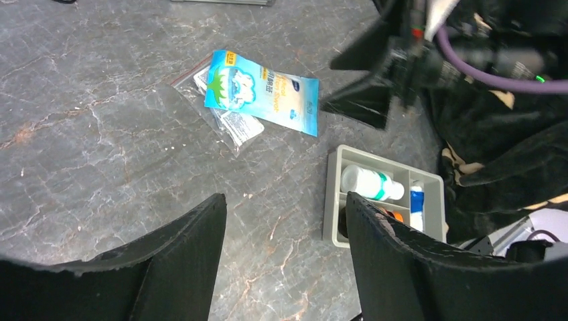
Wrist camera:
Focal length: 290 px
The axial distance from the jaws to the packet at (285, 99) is 248 millimeters.
